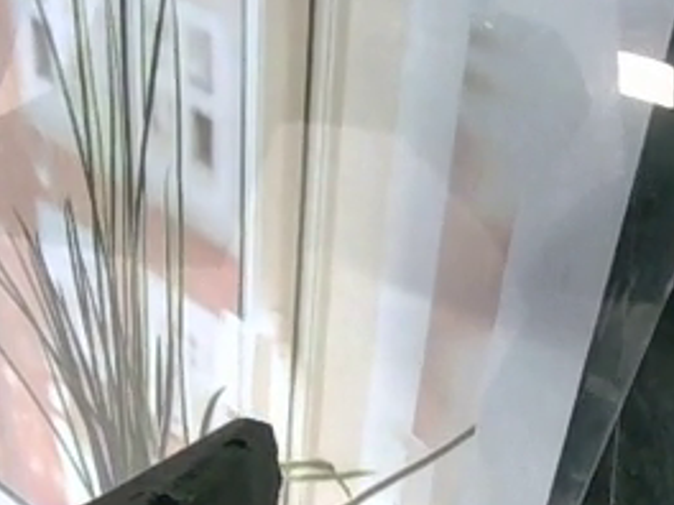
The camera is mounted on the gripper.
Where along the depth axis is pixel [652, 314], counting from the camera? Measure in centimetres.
I'd estimate 14.8 cm.
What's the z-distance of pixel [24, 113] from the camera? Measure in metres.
Close to 0.235 m.
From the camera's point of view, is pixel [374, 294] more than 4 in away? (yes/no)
yes
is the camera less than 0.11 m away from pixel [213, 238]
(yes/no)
no
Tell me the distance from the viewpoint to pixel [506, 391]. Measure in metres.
Estimated at 0.171 m.
